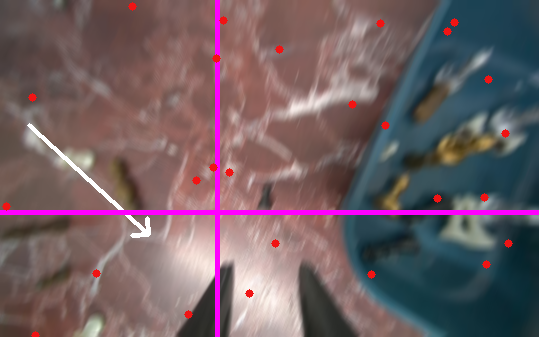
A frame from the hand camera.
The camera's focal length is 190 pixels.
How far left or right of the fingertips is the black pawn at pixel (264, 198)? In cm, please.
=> 0.1 centimetres left
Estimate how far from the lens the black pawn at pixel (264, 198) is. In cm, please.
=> 20.0 centimetres
